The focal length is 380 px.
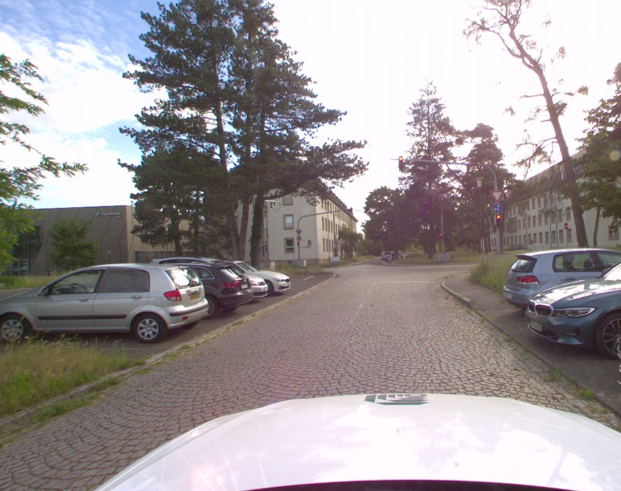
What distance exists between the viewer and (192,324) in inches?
368

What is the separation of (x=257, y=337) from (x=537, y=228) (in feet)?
247

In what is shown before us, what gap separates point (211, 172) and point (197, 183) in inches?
70.2

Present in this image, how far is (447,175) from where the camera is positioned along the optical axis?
44.4 meters

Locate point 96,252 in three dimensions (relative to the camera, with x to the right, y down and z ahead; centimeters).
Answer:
(-2457, 85, 5205)

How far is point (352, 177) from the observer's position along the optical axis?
31953 millimetres

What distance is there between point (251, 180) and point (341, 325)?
22073 mm

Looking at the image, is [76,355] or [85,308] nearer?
[76,355]

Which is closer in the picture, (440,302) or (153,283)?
(153,283)

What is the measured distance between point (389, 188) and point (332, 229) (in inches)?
837

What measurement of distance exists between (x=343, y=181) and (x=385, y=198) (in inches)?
1397

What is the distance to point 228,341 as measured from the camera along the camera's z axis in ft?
25.0

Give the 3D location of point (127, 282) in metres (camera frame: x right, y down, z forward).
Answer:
(-3.38, 0.72, 8.20)

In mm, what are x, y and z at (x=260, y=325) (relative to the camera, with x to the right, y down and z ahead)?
(-1054, 1850, 9277)

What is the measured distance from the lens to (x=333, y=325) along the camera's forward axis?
319 inches

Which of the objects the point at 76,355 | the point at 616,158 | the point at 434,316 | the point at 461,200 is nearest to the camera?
the point at 76,355

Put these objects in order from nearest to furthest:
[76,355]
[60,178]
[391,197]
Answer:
[76,355] < [60,178] < [391,197]

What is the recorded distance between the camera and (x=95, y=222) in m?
64.7

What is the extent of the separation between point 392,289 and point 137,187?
4706 centimetres

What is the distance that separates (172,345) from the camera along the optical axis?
308 inches

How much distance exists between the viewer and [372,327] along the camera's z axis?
757cm

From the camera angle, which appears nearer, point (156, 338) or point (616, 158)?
point (156, 338)

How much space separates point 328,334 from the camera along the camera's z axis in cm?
733
